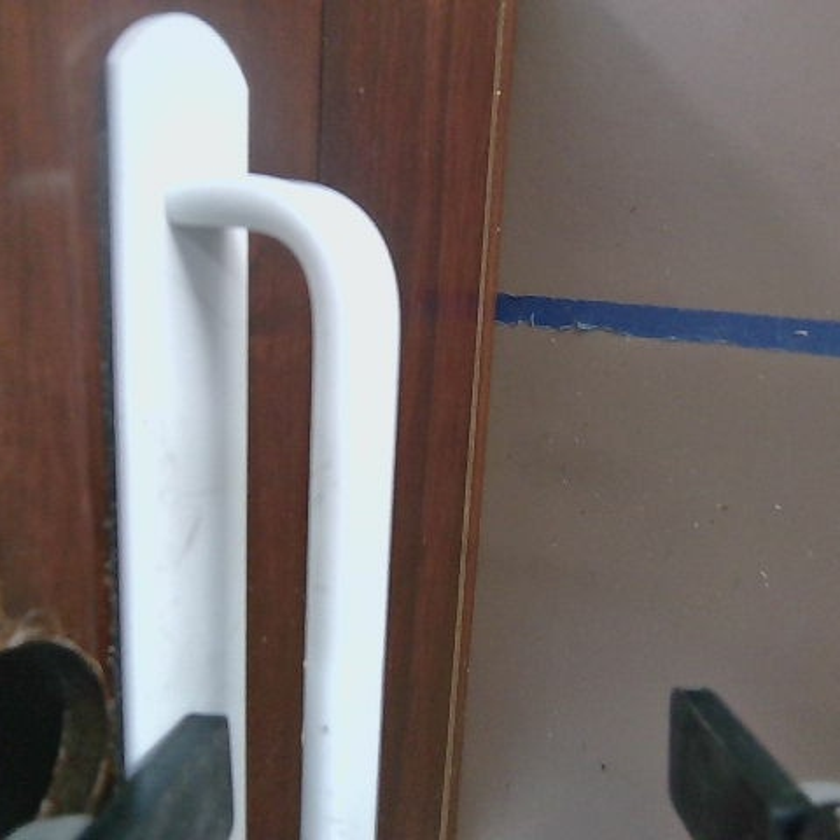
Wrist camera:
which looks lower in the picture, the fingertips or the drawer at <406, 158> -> In the picture, the fingertips appear lower than the drawer at <406, 158>.
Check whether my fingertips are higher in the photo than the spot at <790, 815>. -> Yes.
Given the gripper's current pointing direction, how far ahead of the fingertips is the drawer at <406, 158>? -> Something like 4.6 cm.
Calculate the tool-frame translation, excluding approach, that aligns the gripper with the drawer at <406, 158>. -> It's 0.6 cm to the left and 11.7 cm up in the gripper's frame.
